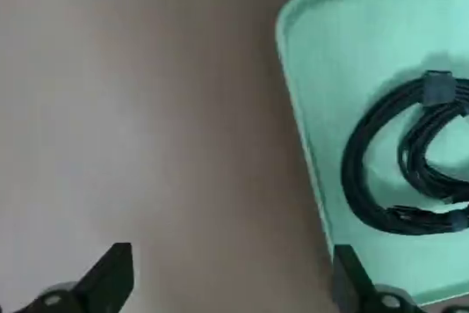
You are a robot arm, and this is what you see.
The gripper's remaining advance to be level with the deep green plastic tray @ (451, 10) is 180 millimetres.
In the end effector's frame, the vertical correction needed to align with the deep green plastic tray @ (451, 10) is 148 millimetres up.
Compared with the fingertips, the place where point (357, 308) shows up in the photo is lower.
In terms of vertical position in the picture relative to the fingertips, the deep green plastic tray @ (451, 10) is further up.
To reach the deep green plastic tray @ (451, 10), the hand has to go right.
